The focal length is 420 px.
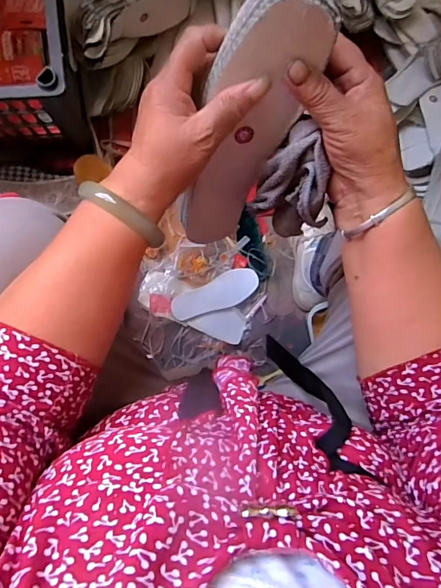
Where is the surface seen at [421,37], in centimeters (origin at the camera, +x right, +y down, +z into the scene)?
(38.1, -48.6, 80.4)

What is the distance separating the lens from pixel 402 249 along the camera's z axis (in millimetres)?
317

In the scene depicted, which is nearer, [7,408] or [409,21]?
[7,408]

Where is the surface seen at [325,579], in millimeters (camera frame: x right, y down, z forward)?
(51, 139, 205)

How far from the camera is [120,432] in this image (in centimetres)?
28.3

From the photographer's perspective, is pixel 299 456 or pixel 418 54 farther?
pixel 418 54

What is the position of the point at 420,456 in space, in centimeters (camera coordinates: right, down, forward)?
(14.6, 11.9, 30.8)

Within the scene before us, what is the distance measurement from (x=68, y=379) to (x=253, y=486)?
0.503 feet

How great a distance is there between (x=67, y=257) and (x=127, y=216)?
0.169 feet

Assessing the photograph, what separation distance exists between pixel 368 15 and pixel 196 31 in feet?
2.166

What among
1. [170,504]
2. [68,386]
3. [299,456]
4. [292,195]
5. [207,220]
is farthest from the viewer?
[207,220]

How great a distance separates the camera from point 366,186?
308 mm

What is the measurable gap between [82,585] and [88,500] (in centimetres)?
4.5

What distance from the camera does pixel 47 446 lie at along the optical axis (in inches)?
11.73

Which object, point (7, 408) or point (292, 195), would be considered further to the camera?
point (292, 195)

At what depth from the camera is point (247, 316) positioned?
0.831m

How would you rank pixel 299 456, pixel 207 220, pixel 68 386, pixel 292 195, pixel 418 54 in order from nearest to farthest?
pixel 299 456
pixel 68 386
pixel 292 195
pixel 207 220
pixel 418 54

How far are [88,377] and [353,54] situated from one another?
0.306 metres

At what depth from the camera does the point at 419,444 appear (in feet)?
1.037

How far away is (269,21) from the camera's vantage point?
0.257 meters

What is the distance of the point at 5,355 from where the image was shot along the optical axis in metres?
0.288

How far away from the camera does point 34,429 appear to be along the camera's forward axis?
0.292 meters

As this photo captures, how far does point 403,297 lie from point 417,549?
17.7 cm
